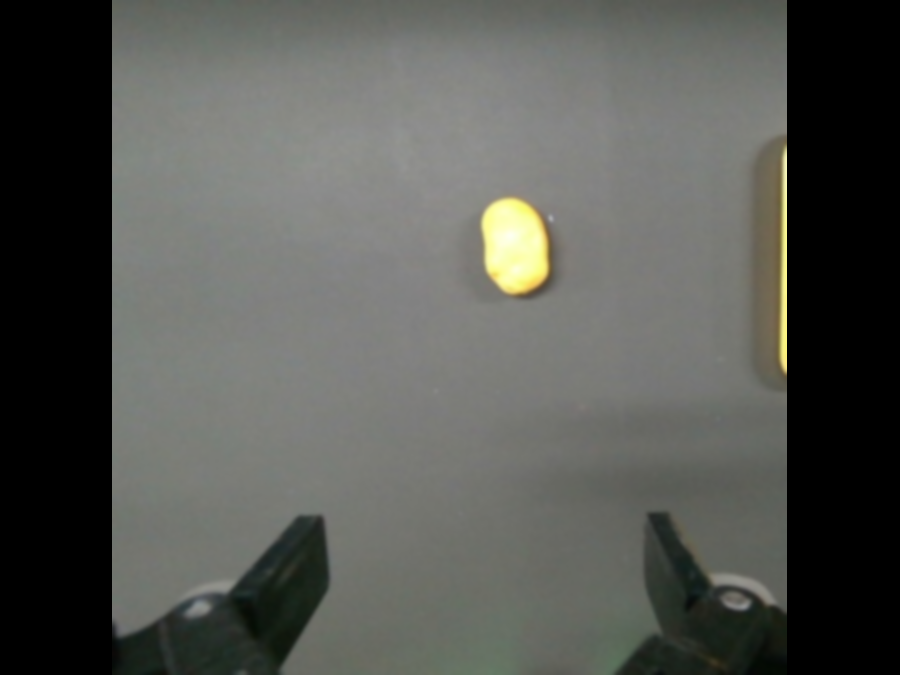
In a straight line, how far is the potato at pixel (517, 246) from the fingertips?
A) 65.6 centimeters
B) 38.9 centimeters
B
